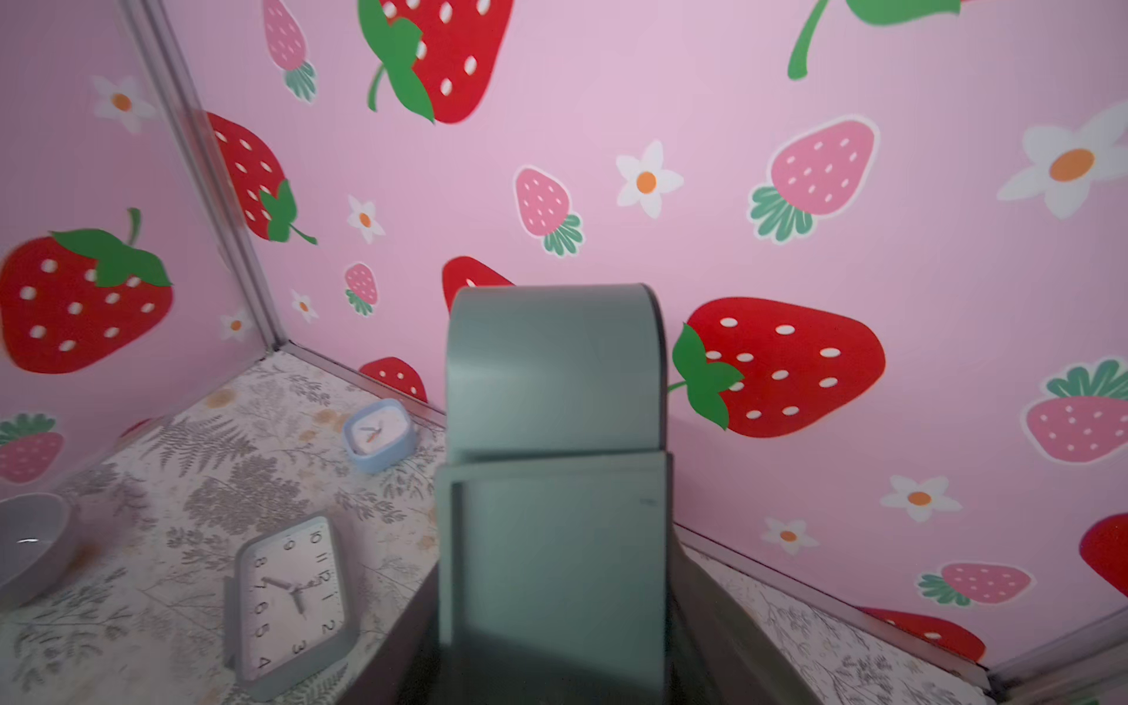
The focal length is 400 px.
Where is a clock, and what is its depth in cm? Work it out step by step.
Location: (291, 627)
Endpoints: (257, 536), (313, 673)
Apparent size = sqrt((313 - 257)**2 + (673 - 536)**2) = 148 px
Real size ~ 15.7 cm
Distance = focal length * real size / apparent size = 400 * 15.7 / 148 = 42.4 cm
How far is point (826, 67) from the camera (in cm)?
28.3
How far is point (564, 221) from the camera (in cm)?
42.6
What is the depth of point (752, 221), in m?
0.351
